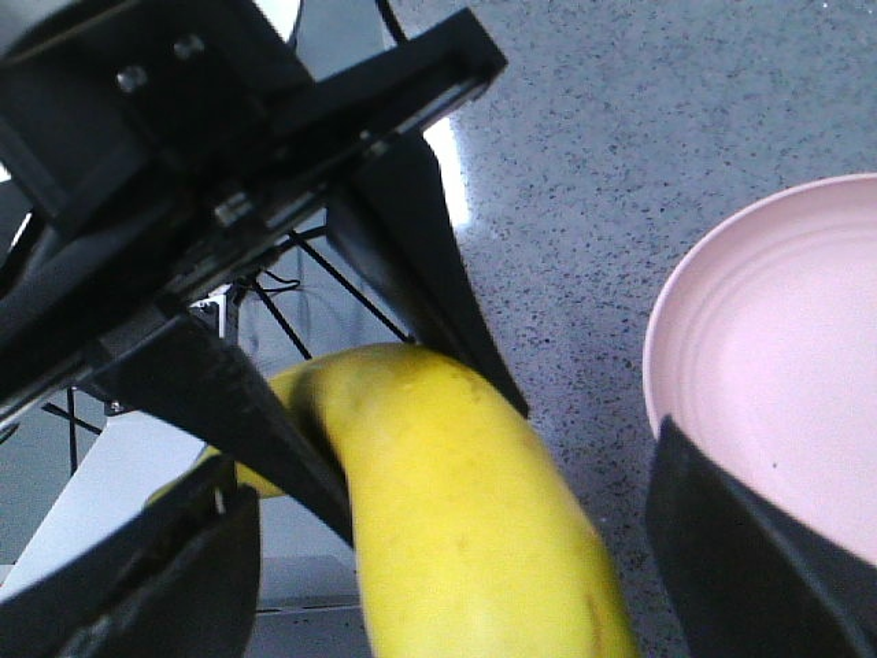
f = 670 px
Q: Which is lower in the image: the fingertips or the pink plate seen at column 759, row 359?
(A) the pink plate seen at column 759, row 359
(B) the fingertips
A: (B) the fingertips
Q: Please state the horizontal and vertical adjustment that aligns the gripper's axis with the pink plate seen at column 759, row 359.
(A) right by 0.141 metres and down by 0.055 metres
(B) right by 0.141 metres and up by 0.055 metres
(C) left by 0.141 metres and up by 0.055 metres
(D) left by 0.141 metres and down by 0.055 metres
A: (A) right by 0.141 metres and down by 0.055 metres
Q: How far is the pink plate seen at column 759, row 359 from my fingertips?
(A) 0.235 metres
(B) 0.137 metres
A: (A) 0.235 metres
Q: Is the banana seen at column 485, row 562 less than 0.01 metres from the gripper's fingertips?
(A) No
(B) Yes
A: (A) No
